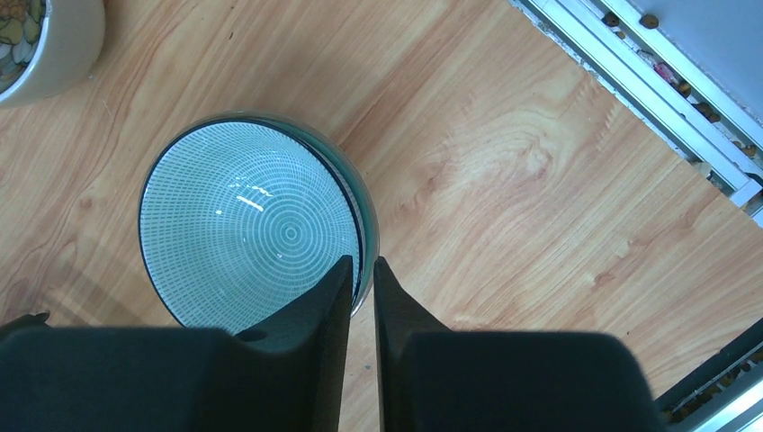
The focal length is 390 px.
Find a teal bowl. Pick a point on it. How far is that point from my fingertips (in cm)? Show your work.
Where the fingertips would meet: pixel (362, 264), depth ≈ 14.9 cm
Teal bowl: pixel (258, 211), depth ≈ 20.9 cm
Forward = object depth − fingertip depth = 20.9 − 14.9 = 6.0 cm
Right of the fingertips ≈ -5.8 cm
Down from the fingertips ≈ -2.0 cm
Distance = √(forward² + right² + down²) = √(6.0² + (-5.8)² + (-2.0)²) = 8.6 cm
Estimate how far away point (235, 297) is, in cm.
20.1
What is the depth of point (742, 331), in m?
0.233
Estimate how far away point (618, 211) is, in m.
0.225
